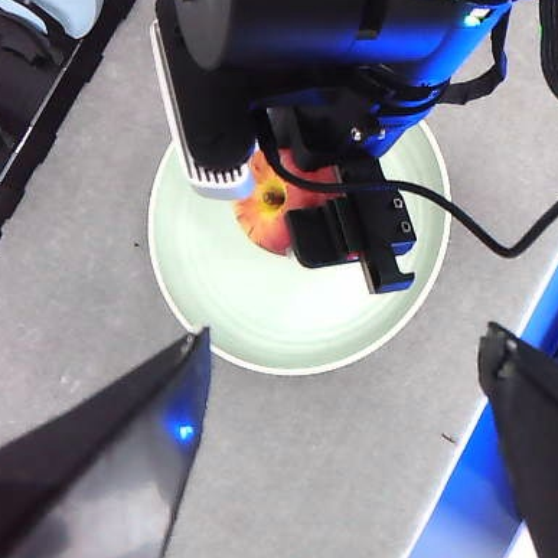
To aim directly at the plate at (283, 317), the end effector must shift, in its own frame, down.
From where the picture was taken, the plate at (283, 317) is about 42cm away.
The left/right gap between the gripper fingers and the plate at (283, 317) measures 4cm to the left.
